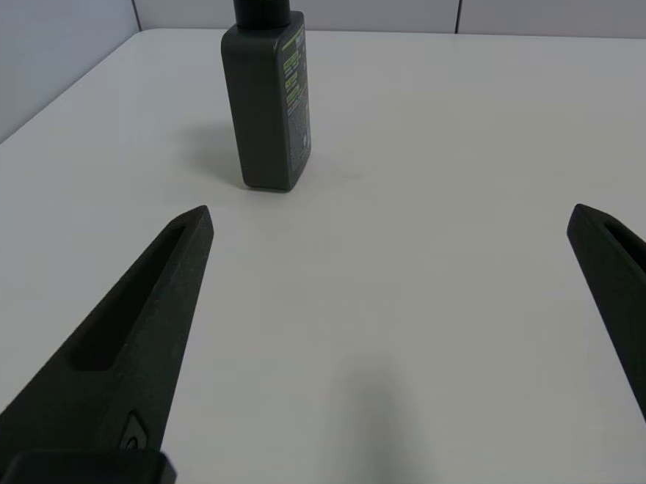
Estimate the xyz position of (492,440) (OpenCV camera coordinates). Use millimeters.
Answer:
(71, 83, 192)

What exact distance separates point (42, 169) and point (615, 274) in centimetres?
38.9

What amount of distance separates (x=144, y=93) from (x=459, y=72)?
1.040ft

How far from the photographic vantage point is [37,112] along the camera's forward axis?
445 millimetres

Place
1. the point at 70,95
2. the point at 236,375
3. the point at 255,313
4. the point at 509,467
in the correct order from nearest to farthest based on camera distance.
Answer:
1. the point at 509,467
2. the point at 236,375
3. the point at 255,313
4. the point at 70,95

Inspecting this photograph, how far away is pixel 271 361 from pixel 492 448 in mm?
105

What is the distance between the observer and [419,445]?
19.2 cm

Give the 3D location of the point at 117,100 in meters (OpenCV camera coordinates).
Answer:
(-0.192, -0.134, 0.460)

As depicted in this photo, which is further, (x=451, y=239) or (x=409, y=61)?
(x=409, y=61)

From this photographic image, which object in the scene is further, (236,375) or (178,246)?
(236,375)

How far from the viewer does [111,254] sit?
292 mm

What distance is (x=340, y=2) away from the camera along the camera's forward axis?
57.7cm

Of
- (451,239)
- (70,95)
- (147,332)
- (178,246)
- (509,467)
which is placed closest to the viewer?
(147,332)

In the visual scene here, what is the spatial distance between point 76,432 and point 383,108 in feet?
1.322

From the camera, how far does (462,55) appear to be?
1.731 ft

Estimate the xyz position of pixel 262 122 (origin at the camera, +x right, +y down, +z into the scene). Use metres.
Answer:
(-0.037, -0.074, 0.297)

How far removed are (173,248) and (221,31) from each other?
0.571 meters

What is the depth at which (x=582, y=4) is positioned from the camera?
54.7 centimetres

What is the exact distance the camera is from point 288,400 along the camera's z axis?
0.212 m

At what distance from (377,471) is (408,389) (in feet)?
0.130

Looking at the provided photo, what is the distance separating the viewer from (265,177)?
325 mm

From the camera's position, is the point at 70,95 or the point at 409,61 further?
the point at 409,61

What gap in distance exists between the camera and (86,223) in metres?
0.316
